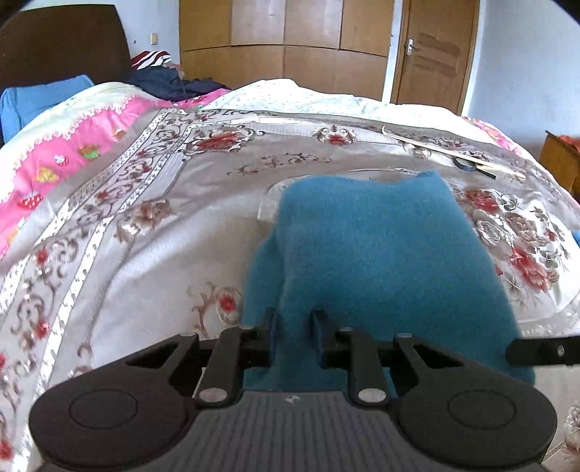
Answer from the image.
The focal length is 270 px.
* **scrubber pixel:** Scrubber not found
* **nearest to cam (pixel (344, 85)|pixel (309, 41)):** Pixel (309, 41)
* **depth at the floral satin bedspread @ (144, 235):** 291 mm
